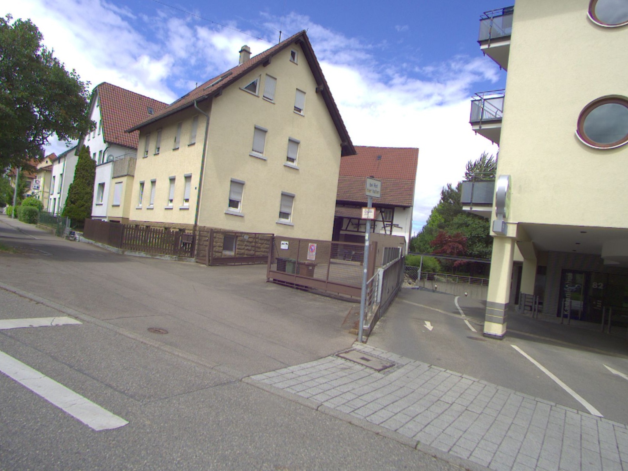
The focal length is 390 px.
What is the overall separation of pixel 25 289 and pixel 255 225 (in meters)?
13.4

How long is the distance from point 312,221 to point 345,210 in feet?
50.9

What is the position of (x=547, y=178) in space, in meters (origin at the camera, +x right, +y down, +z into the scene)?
(5.72, -1.33, 9.72)

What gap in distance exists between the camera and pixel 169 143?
71.7 ft

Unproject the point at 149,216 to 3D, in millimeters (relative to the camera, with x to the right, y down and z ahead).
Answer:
(-9874, -1091, 22954)

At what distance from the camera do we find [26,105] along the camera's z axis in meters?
11.4

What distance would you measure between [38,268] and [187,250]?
8.51 meters

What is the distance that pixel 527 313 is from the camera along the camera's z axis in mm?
19061

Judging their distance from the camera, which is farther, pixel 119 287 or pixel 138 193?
pixel 138 193

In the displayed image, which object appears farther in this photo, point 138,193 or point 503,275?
point 138,193

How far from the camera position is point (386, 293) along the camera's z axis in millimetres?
11960

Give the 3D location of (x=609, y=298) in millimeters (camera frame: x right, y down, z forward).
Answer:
(15084, 3120, 20225)

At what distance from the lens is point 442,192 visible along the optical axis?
156 feet

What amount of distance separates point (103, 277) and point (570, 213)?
39.6 ft

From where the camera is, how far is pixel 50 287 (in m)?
7.88

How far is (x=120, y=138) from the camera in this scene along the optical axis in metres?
31.6

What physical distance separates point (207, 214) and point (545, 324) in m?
15.2

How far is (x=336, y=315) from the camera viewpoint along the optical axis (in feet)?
30.0

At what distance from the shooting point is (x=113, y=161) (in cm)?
2770

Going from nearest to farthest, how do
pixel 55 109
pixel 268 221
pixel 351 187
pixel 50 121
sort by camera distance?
pixel 55 109 → pixel 50 121 → pixel 268 221 → pixel 351 187

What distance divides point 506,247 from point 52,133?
47.1ft

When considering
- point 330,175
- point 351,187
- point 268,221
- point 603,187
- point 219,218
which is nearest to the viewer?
point 603,187

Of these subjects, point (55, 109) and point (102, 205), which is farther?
point (102, 205)
